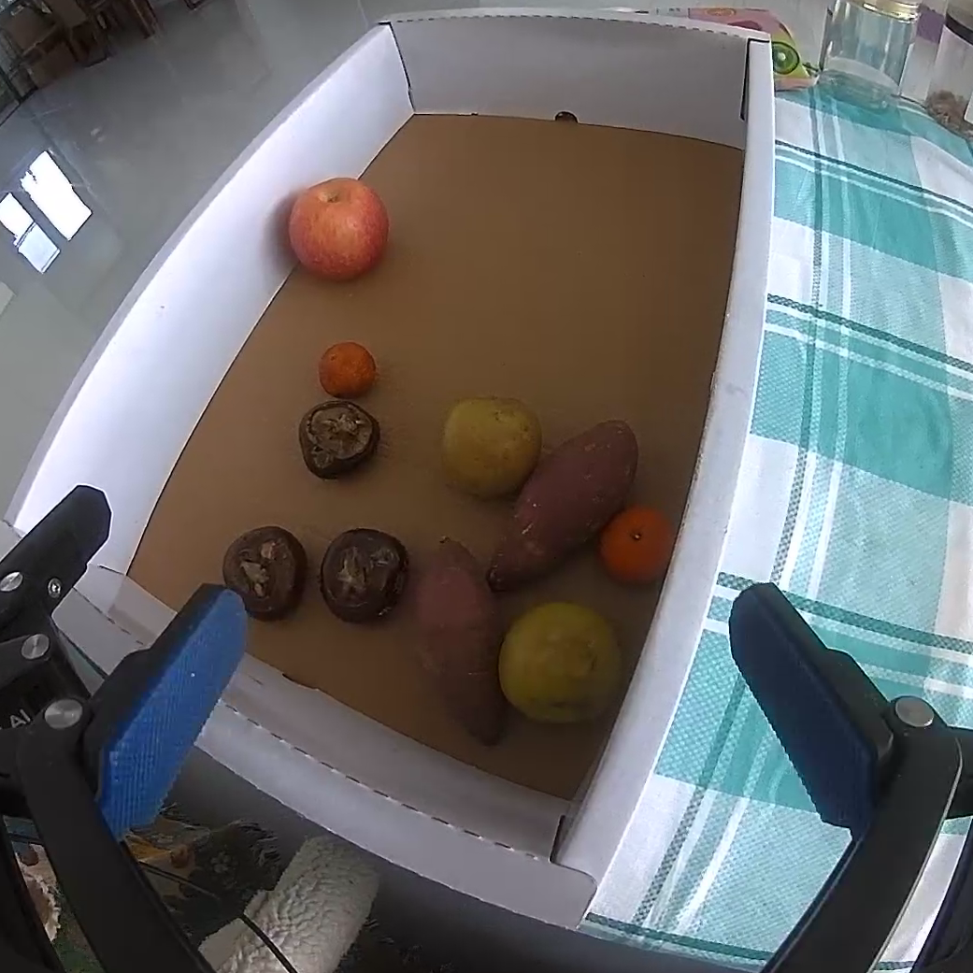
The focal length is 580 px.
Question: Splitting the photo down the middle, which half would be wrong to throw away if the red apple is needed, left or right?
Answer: left

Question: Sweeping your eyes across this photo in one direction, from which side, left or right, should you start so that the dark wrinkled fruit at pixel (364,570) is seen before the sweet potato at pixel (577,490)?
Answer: left

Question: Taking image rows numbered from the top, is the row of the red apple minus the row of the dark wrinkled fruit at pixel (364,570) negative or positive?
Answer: negative

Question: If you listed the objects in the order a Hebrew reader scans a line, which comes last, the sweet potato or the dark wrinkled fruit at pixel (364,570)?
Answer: the dark wrinkled fruit

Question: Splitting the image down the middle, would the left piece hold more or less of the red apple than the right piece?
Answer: more

